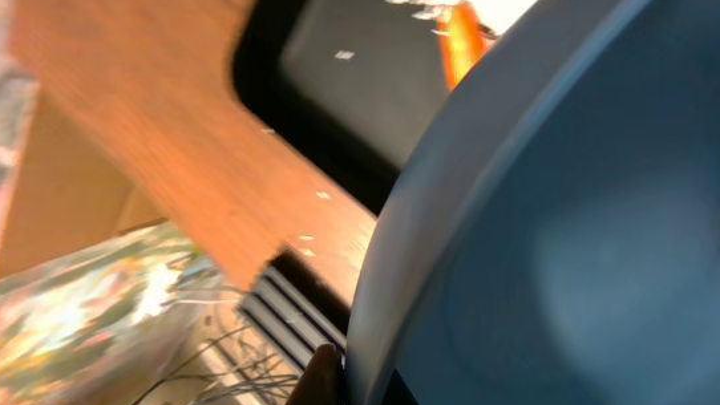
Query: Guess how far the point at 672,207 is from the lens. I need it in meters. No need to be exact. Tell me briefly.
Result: Roughly 0.14 metres.
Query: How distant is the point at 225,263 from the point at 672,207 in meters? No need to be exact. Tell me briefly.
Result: roughly 0.31 metres
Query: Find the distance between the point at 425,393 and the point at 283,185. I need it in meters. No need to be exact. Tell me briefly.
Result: Best guess: 0.22 metres.
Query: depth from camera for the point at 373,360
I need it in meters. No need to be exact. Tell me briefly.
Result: Roughly 0.06 metres.
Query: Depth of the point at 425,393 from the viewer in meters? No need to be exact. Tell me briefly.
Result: Depth: 0.12 metres.
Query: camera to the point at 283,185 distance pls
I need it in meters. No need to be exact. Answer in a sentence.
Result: The camera is 0.31 metres from the point at 283,185.
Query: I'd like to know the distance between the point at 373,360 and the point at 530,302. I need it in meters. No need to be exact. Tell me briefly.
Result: Just about 0.09 metres.
